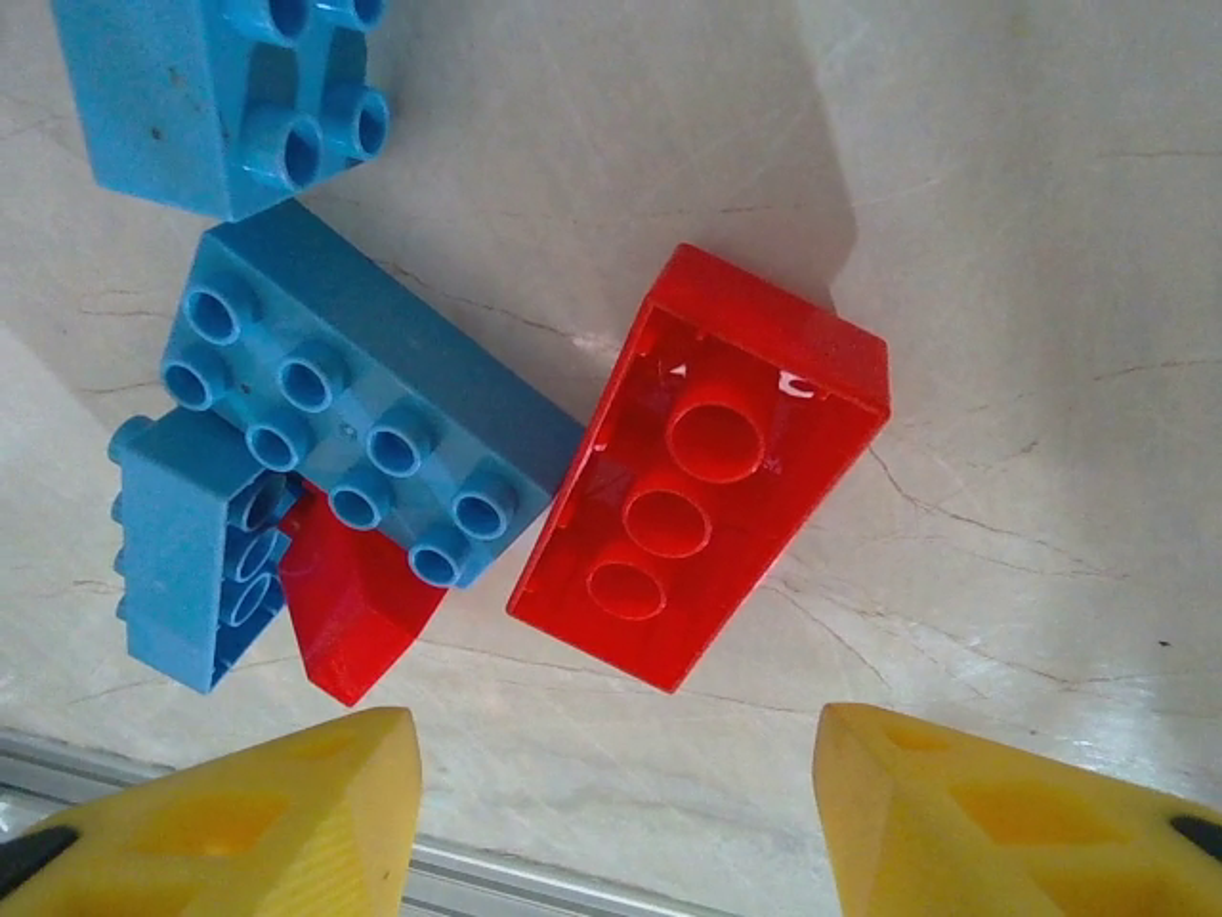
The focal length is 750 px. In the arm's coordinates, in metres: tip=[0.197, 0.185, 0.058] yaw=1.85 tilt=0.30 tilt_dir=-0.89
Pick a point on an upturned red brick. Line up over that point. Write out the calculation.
Upturned red brick: pixel (697, 469)
Where the gripper would land: (660, 598)
Offset right in the picture ≈ 0.005 m
Offset up in the picture ≈ 0.025 m
Picture right, in the arm's axes = (cos(yaw), sin(yaw)) = (cos(1.85), sin(1.85)) = (-0.276, 0.961)
Picture up, in the arm's axes = (-sin(yaw), cos(yaw)) = (-0.961, -0.276)
Move = offset right · picture right + offset up · picture up = 0.005 · (-0.276, 0.961) + 0.025 · (-0.961, -0.276) = (-0.025, -0.002) m
Target = tip + move = (0.197, 0.185) + (-0.025, -0.002) = (0.172, 0.183) m
Length of the move = √((-0.025)² + (-0.002)²) = 0.025 m
Lined up already (within 0.02 m)? 0.025 ≥ 0.02, so no
